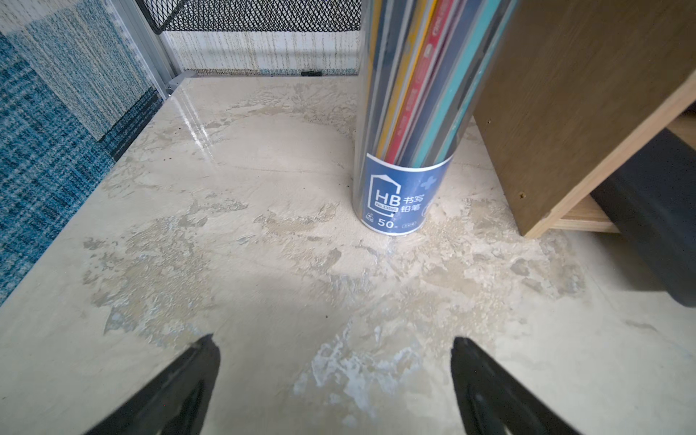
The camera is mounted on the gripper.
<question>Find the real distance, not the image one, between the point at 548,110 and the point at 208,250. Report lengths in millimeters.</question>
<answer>About 281 mm</answer>
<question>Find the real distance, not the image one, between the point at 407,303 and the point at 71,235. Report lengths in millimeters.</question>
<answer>About 289 mm</answer>
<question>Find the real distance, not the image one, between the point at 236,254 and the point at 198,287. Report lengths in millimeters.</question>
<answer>About 34 mm</answer>
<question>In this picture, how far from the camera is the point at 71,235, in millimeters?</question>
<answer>About 213 mm</answer>
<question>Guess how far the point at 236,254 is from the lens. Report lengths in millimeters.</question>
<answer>About 197 mm</answer>
